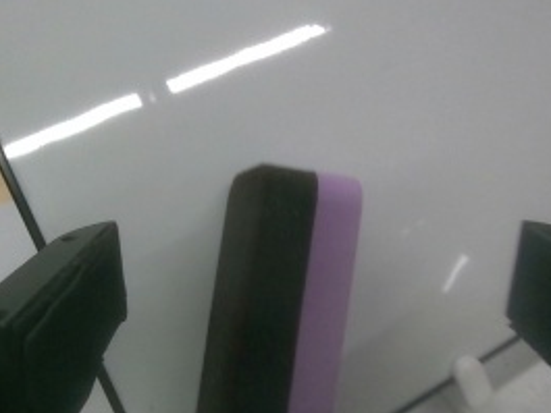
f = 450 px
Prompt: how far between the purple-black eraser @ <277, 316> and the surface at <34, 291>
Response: 65mm

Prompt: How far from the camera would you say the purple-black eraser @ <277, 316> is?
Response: 118mm

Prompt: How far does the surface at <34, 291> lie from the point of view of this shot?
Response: 67mm

